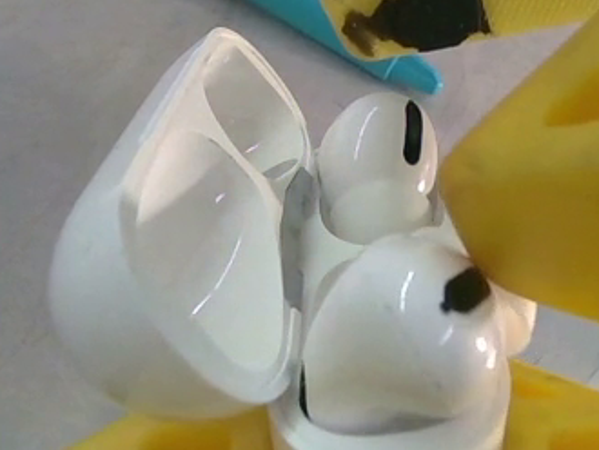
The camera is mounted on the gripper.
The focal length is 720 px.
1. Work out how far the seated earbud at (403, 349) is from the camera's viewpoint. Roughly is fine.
57 mm.
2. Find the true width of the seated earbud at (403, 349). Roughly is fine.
16 mm.
